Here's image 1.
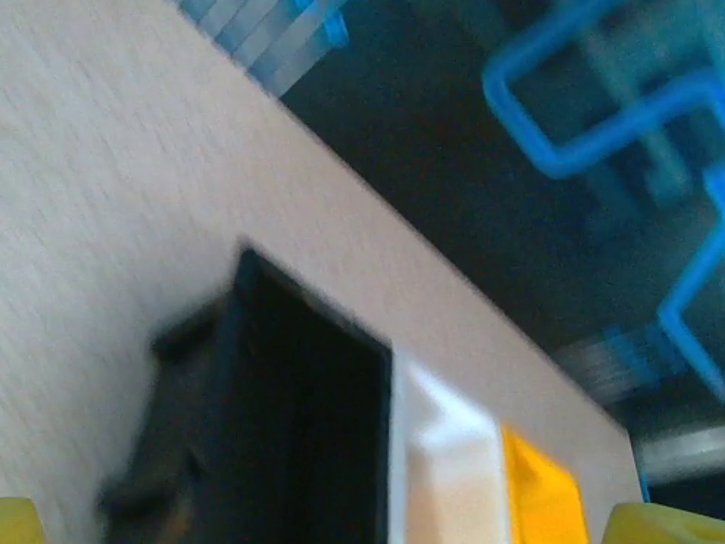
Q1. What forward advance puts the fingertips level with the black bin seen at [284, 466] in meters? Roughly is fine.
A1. The black bin seen at [284, 466]: 0.20 meters.

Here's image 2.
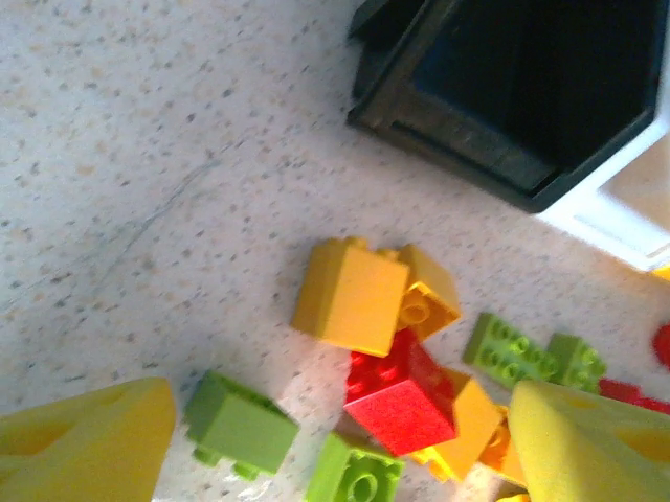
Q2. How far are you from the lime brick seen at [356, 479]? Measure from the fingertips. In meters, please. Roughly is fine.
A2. It measures 0.10 meters.

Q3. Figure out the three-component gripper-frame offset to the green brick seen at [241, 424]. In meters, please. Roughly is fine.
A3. 0.03 meters to the left, 0.04 meters down and 0.03 meters forward to reach the green brick seen at [241, 424].

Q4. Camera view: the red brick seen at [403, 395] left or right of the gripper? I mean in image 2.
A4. From what I can see, right.

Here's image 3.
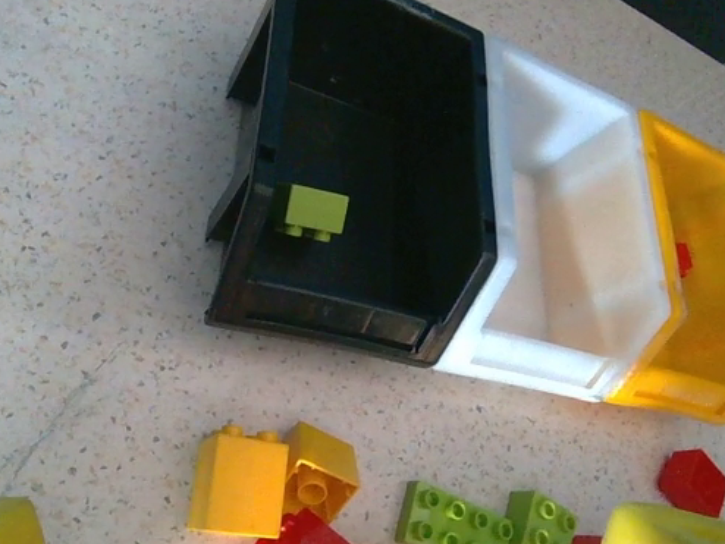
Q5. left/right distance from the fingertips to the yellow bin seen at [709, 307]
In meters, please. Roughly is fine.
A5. 0.28 meters to the right, more or less.

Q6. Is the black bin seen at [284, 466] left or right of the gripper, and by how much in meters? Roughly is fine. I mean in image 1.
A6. Roughly 0.02 meters to the left.

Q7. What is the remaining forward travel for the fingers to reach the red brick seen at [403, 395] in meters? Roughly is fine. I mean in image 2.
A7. Approximately 0.05 meters.

